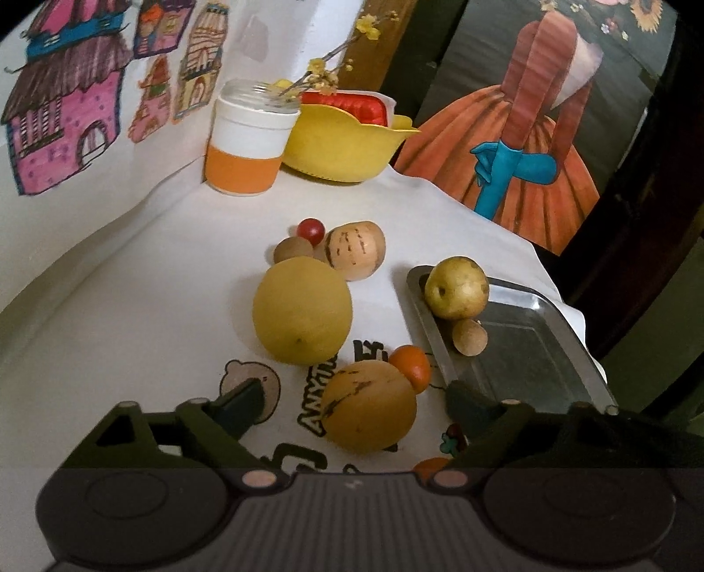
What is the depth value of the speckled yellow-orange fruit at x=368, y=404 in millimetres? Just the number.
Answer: 140
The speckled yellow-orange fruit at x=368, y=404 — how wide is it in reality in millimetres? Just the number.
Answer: 46
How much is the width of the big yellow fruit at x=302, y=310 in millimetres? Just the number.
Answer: 50
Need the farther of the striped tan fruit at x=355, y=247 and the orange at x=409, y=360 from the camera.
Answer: striped tan fruit
